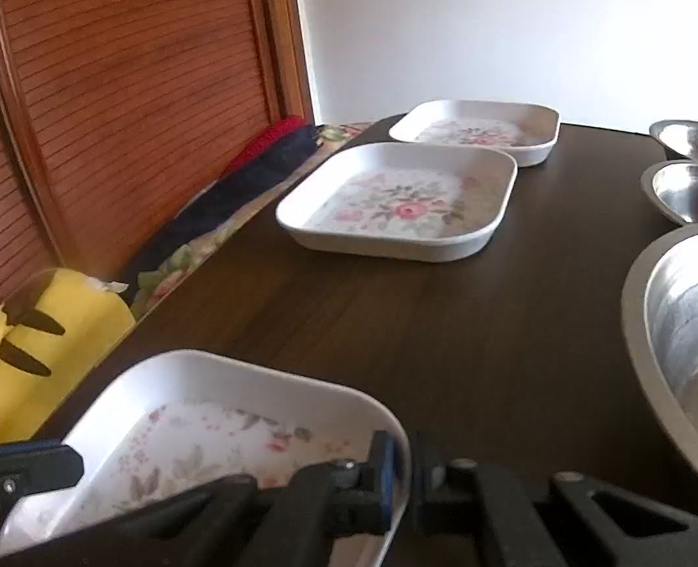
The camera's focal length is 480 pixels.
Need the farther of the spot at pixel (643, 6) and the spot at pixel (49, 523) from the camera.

the spot at pixel (643, 6)

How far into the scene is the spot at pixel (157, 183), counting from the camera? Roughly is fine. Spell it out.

ninety-three centimetres

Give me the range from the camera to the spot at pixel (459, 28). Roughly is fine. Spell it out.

one hundred seventy-one centimetres

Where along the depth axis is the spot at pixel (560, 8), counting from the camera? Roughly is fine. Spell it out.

one hundred forty-eight centimetres

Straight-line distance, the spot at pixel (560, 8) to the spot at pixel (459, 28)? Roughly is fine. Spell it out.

forty-one centimetres

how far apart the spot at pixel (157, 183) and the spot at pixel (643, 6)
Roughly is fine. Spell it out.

one hundred sixty-nine centimetres

